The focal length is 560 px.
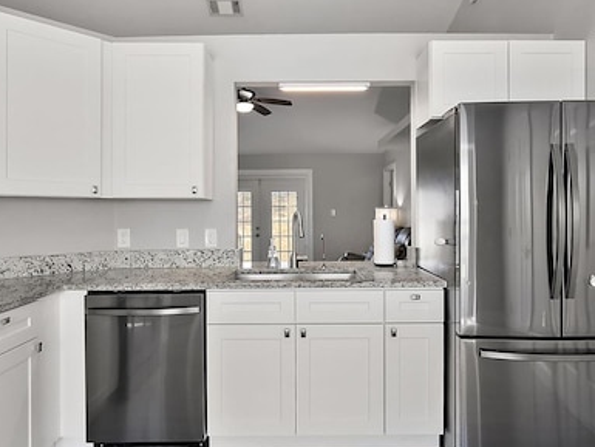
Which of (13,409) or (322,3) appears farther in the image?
(322,3)

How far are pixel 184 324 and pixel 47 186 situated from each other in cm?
103

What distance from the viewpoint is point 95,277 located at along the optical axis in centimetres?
318

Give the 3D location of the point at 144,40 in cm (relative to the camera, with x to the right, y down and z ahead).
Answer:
(-95, -113, 348)

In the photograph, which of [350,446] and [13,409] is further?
[350,446]

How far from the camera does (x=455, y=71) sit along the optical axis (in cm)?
316

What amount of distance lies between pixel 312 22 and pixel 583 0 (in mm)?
2146

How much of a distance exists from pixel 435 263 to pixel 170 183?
5.12 feet

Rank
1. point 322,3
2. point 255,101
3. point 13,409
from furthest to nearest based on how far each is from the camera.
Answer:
point 255,101 > point 322,3 > point 13,409

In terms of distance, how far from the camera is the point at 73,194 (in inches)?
121

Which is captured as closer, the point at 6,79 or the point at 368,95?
the point at 6,79

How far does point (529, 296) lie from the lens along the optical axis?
2.55 m

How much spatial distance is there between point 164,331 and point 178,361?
16 cm

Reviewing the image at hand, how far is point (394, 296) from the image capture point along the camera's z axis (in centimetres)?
289

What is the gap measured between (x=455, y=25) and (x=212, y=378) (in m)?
3.44

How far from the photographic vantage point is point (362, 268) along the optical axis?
139 inches

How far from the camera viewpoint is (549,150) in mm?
2530

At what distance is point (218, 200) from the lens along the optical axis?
12.1 feet

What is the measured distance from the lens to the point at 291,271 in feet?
10.8

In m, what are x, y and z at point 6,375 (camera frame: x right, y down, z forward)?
(-1.19, 0.62, 2.33)

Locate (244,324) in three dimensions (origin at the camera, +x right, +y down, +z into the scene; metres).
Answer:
(-0.27, 0.51, 2.89)

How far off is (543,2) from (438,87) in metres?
0.94

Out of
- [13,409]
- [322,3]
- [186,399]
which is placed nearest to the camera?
[13,409]
